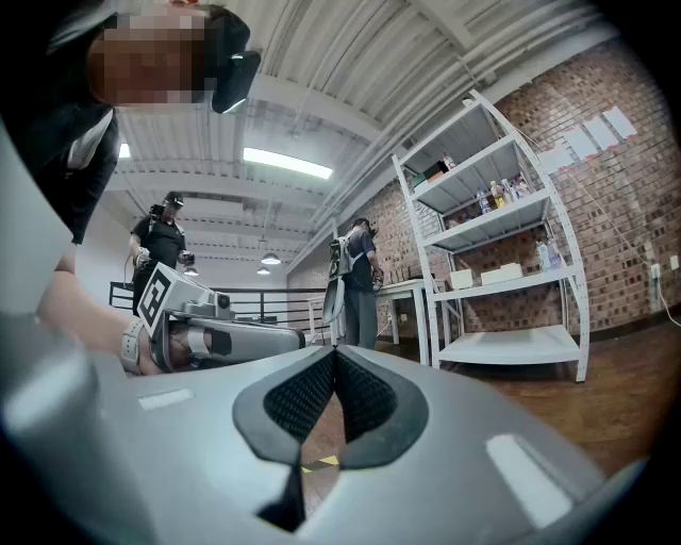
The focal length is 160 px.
What's the front-to-back distance from pixel column 264, row 134 to pixel column 276, row 213, relative to the camera?
1: 170 centimeters
2: 243 centimeters
1
In this picture, how far from the camera is pixel column 366, row 280?
1: 256 centimeters
2: 76 centimeters
3: 139 centimeters
3
distance camera pixel column 298, row 202
1: 272 centimeters
2: 656 centimeters
3: 175 centimeters
4: 423 centimeters
1
Does the gap between the lens and pixel column 381, row 345 exceed 300 centimeters?
1: Yes
2: No
2
Depth reading at pixel column 305, row 153?
1: 421 centimeters
2: 46 centimeters
3: 202 centimeters
4: 97 centimeters
3
Let me know the depth of pixel column 235, row 169.
1: 429 centimeters
2: 45 centimeters
3: 96 centimeters
4: 203 centimeters
4
